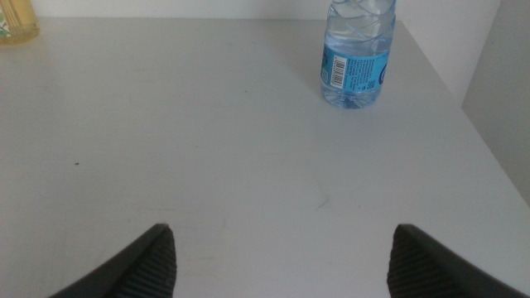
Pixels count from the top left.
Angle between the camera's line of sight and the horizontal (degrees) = 40
